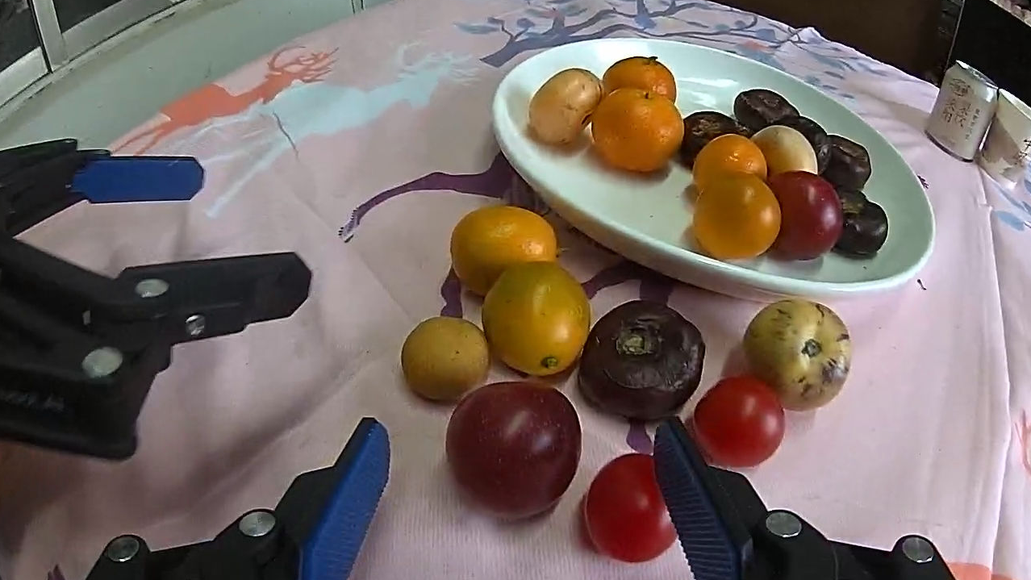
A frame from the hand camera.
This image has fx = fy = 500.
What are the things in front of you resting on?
A pink patterned tablecloth

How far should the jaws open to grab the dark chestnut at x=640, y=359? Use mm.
40 millimeters.

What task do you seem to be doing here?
I seem to be picking up small fruits, perhaps to move them between the table and the plate.

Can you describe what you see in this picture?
Black and blue gripper fingers reach toward a group of small red, yellow and dark round foods, with a pale oval plate of more of them behind and a can and a cup off to the right.

